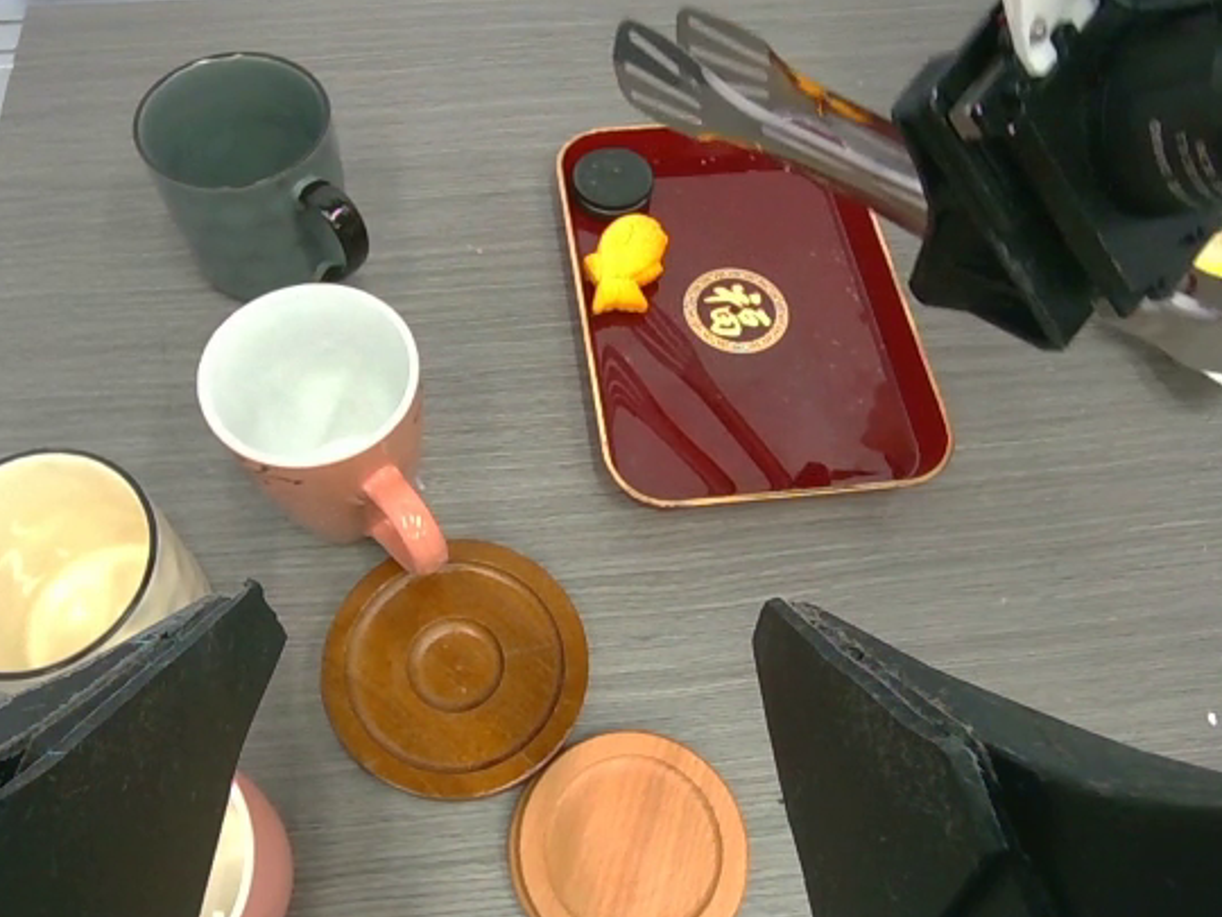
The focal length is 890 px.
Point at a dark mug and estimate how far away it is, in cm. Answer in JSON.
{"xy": [236, 127], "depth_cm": 44.4}
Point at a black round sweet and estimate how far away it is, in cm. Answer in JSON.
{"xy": [612, 180], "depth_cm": 48.9}
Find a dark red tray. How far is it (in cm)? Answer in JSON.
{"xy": [813, 404], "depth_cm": 44.4}
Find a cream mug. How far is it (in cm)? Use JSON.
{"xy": [44, 562], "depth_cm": 35.7}
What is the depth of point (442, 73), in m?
0.55
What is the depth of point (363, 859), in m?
0.35
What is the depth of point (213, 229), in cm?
41.3
